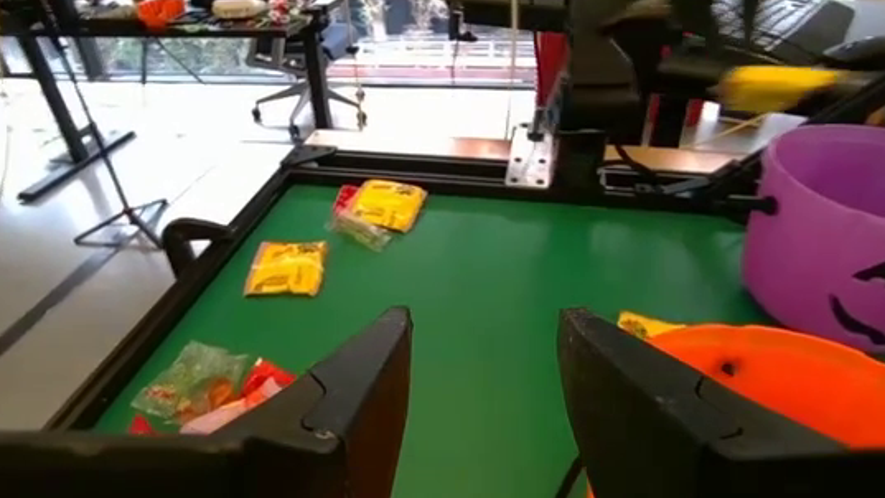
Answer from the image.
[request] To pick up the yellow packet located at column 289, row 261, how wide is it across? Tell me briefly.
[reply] roughly 7.3cm
